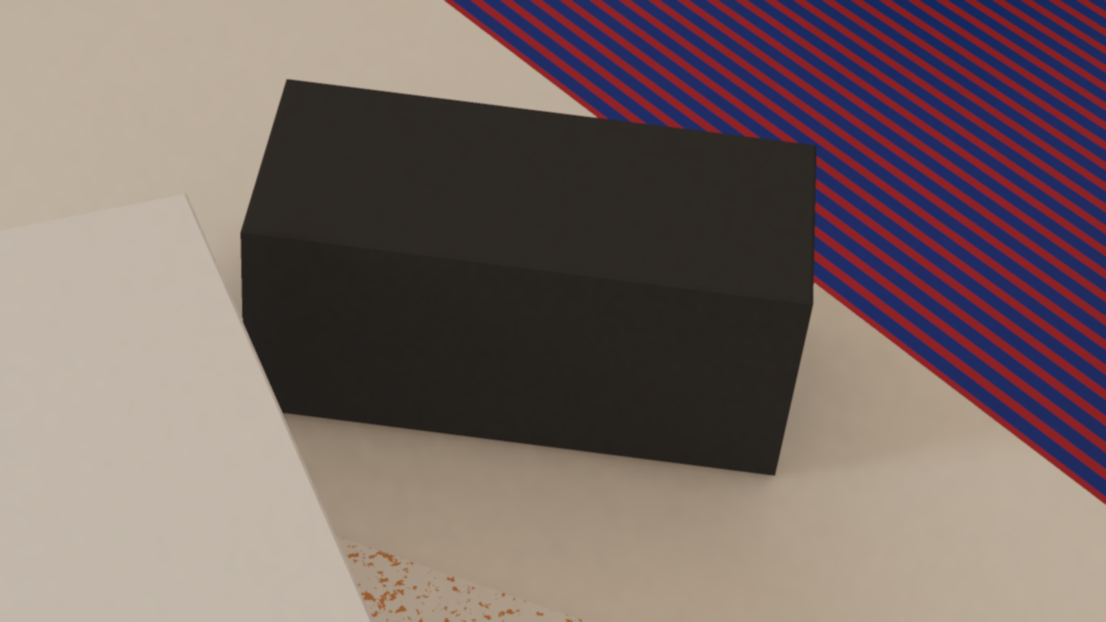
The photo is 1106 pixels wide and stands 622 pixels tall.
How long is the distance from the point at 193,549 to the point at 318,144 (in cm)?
14.4

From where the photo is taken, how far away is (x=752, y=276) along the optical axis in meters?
0.525

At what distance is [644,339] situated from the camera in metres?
0.534

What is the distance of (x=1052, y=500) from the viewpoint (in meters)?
0.565

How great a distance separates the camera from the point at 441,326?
538 mm

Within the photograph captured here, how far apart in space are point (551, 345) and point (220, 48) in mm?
185

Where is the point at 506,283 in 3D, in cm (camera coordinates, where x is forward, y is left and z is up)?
(52.6, 1.1, 0.6)

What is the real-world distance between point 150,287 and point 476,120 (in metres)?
0.109

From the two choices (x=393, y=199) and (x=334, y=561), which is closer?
(x=334, y=561)

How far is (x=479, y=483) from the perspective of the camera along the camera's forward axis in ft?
1.817

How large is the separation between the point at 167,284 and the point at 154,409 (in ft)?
0.121

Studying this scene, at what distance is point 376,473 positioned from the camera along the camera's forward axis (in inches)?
21.79

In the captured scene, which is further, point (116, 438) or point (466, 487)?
point (466, 487)

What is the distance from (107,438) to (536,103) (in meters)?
0.244

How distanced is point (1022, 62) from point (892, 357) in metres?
1.243

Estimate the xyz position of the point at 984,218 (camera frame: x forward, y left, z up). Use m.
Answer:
(1.647, -0.316, 0.067)

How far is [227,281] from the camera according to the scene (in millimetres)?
598

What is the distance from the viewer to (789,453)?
0.569 m

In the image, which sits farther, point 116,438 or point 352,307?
point 352,307

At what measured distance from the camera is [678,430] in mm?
555

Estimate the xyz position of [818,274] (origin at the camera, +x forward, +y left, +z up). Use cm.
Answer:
(159.0, -18.8, 2.6)
